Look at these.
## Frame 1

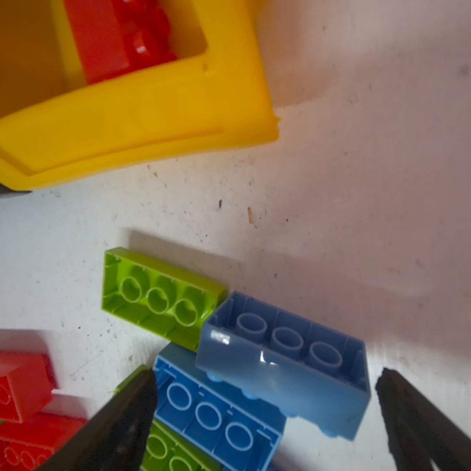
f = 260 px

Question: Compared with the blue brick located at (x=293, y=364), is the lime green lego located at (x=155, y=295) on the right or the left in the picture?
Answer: Left

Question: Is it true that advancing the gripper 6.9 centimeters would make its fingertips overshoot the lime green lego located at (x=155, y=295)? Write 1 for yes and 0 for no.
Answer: 1

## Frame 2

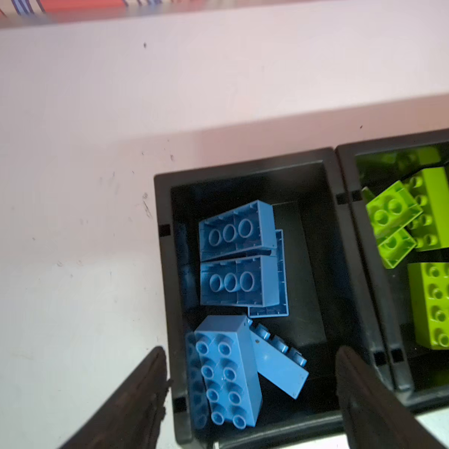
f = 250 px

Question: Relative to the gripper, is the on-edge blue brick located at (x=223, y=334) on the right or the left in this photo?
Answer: Left

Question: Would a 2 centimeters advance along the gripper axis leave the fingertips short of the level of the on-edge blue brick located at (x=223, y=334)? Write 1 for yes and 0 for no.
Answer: 1

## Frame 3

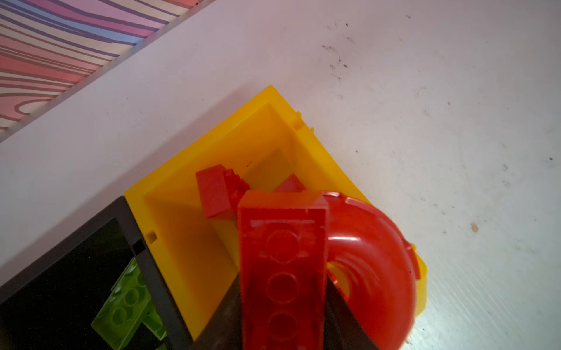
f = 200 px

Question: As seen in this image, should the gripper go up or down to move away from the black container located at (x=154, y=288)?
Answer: Up

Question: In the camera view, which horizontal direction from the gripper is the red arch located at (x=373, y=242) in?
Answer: Right

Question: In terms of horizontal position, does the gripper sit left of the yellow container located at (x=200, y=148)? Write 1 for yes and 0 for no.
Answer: 0

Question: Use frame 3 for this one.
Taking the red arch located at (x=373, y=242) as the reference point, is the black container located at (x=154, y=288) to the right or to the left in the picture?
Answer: Left

